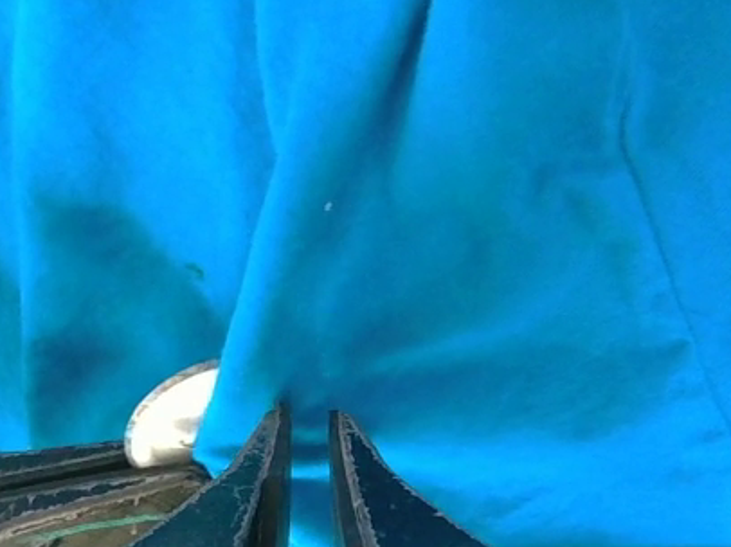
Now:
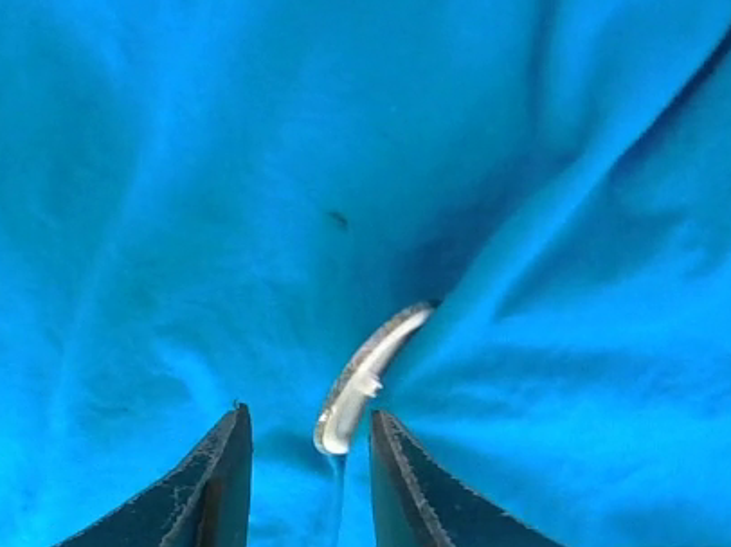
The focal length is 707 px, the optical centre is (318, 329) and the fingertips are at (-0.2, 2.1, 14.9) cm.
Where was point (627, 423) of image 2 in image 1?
[500, 451]
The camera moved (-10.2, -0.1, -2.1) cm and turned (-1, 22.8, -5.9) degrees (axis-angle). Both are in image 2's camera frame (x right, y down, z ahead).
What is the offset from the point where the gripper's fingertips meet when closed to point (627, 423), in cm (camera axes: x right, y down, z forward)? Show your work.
In image 1: (500, 451)
Lens distortion: small
Corrected for the turn = (500, 451) rotated by (1, -22.8, 5.9) degrees = (202, 439)
Disparity in x = 202 - 627 = -425 px
Pixels from centre = 202 - 318 = -116 px
Depth = (focal length * move right - pixels from centre * move ahead) / disparity = (707 * (-10.2) - (-116) * (-2.1)) / (-425) = (-7211.4 - 243.6) / (-425) = -7455 / (-425) = 17.5 cm
Right of the camera = (x - centre x) * depth / focal length = (627 - 318) * 17.5 / 707 = 7.6 cm
Down from the camera = (y - centre y) * depth / focal length = (423 - 329) * 17.5 / 707 = 2.3 cm
Offset = (right, down, depth) - fingertips = (7.6, 2.3, 17.5) - (-0.2, 2.1, 14.9) = (7.8, 0.2, 2.6) cm
Between the fingers? no
